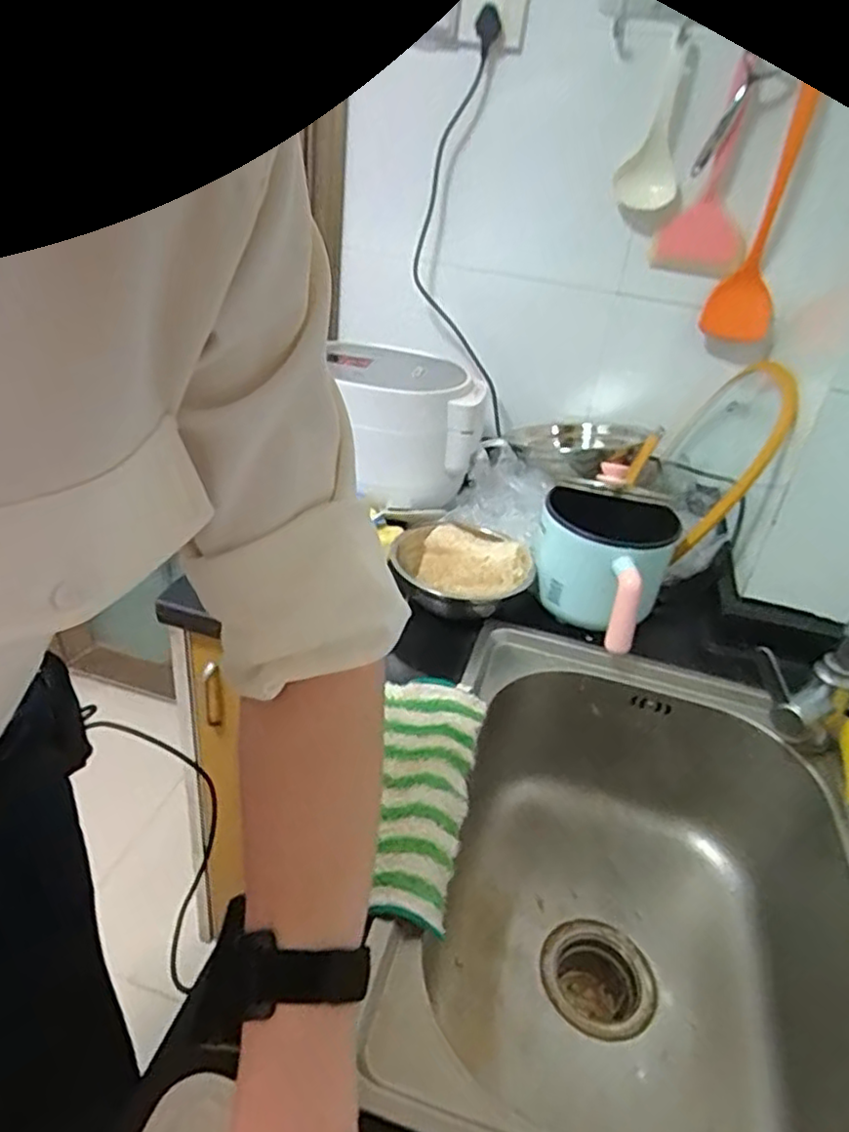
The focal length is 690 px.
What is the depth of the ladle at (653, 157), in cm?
88.5
